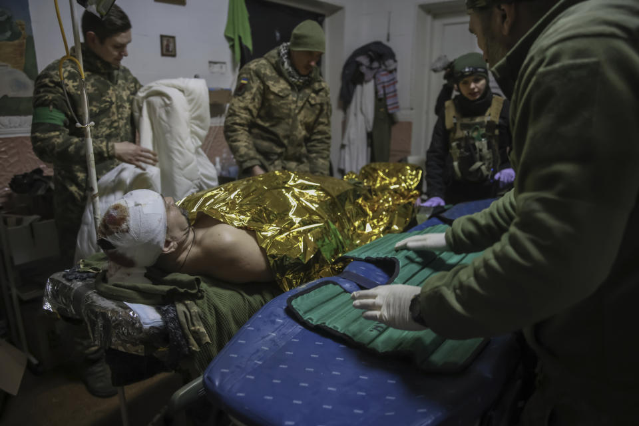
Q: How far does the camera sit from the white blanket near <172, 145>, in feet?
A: 9.3 feet.
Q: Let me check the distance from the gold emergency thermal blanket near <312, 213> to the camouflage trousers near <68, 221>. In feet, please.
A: 4.5 feet.
